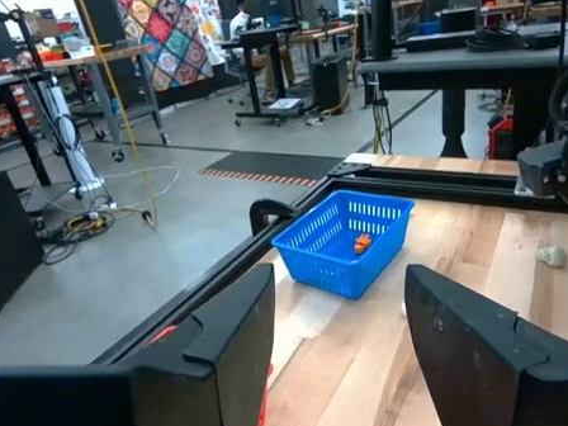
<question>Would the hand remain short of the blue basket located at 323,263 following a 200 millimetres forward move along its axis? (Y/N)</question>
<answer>Y</answer>
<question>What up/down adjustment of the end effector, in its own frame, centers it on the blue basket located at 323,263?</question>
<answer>144 millimetres down</answer>
